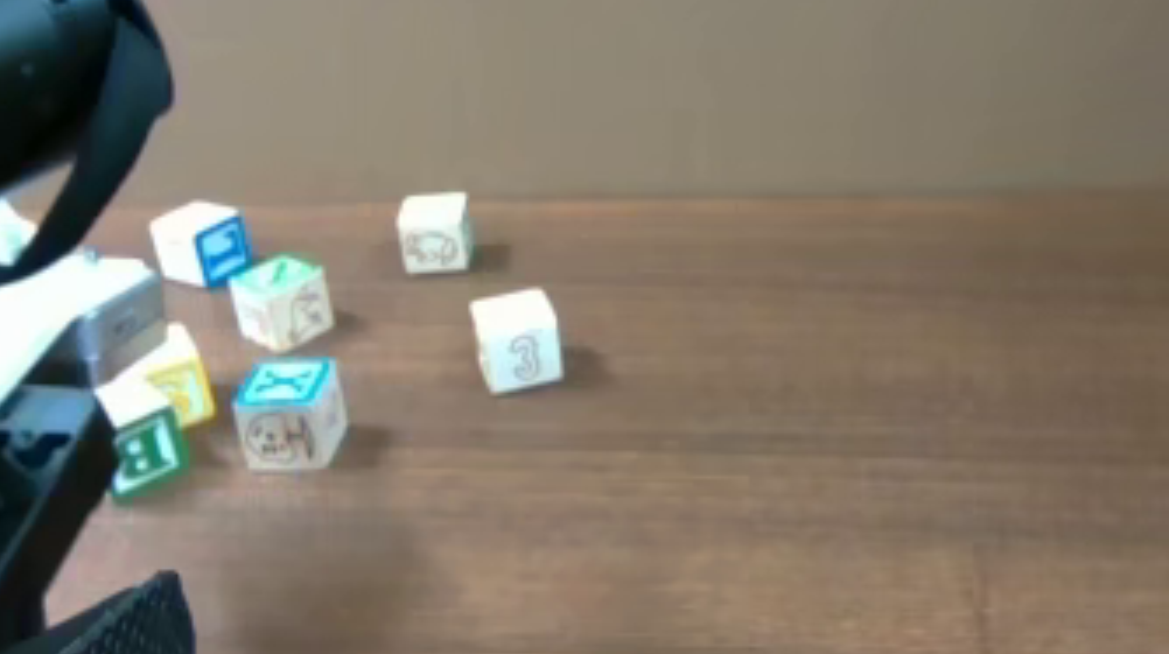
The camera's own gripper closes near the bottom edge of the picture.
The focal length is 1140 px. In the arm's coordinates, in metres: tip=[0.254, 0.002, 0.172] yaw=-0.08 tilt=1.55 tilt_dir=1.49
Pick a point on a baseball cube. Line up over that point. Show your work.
Baseball cube: pixel (295, 424)
Going straight down, the gripper lands: below the picture
Gap right in the picture ≈ -0.166 m
Gap up in the picture ≈ 0.269 m
Picture right, in the arm's axes = (cos(yaw), sin(yaw)) = (cos(-0.08), sin(-0.08)) = (0.997, -0.080)
Picture up, in the arm's axes = (-sin(yaw), cos(yaw)) = (0.080, 0.997)
Move = gap right × picture right + gap up × picture up = -0.166 × (0.997, -0.080) + 0.269 × (0.080, 0.997) = (-0.144, 0.281) m
Target = tip + move = (0.254, 0.002) + (-0.144, 0.281) = (0.110, 0.283) m
Length of the move = √((-0.144)² + 0.281²) = 0.316 m
Lined up before the move (within 0.02 m)? 0.316 ≥ 0.02, so no
